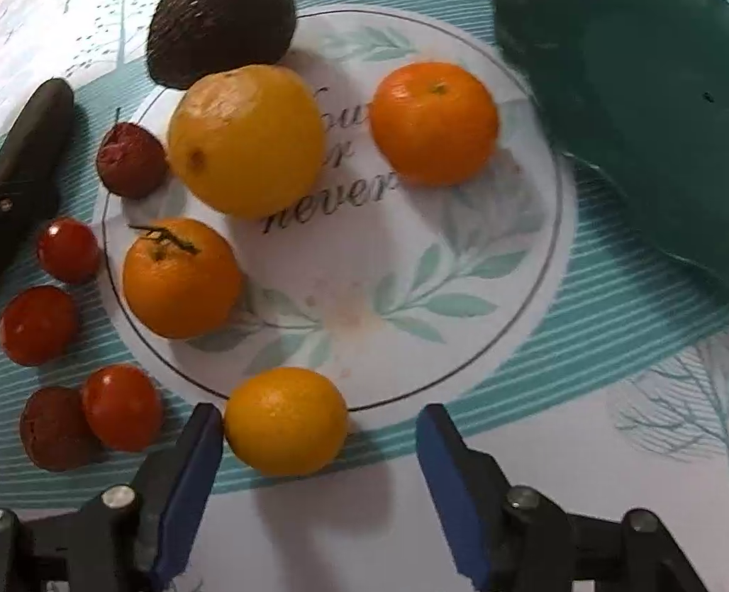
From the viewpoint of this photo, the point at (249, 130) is 0.115 m away.
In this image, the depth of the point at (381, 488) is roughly 0.124 m.
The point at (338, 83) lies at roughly 0.172 m from the camera.
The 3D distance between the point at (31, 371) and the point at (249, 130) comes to 0.139 m.
